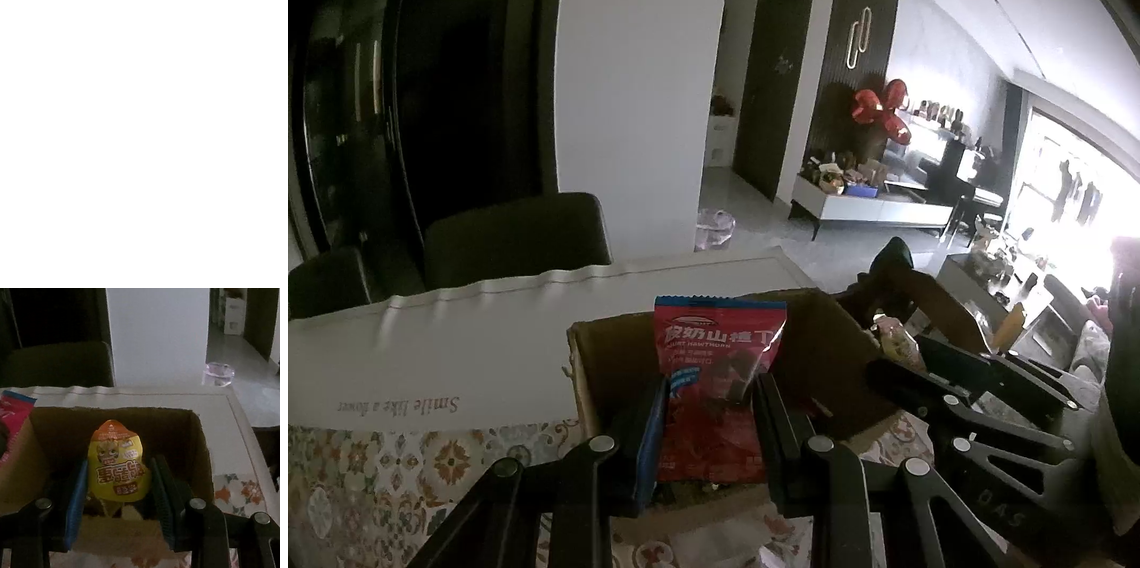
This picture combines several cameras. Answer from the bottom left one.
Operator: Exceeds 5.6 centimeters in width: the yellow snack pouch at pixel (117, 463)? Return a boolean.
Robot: False
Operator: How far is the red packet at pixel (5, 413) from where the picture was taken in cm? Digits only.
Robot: 14.1
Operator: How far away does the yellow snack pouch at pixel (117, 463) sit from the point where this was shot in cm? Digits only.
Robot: 10.8
